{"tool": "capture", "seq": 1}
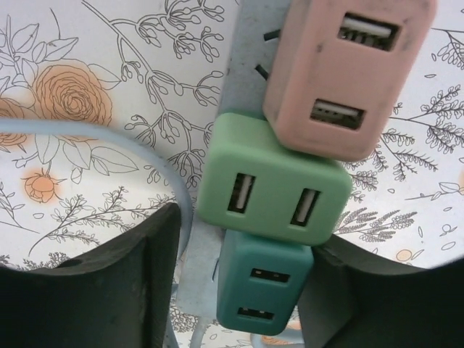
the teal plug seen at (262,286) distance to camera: 9.3cm
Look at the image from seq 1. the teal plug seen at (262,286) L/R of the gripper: right
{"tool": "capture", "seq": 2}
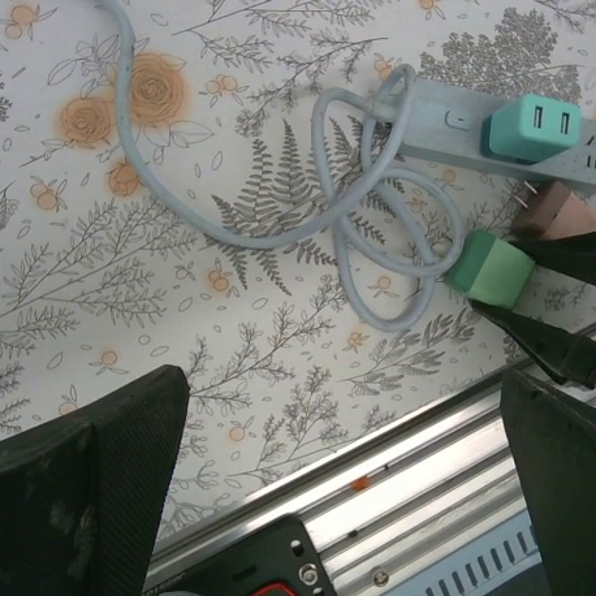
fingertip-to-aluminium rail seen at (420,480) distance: 23.0cm
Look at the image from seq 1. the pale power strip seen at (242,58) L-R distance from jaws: right: 0.3cm
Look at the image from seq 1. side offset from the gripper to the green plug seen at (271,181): right: 1.1cm
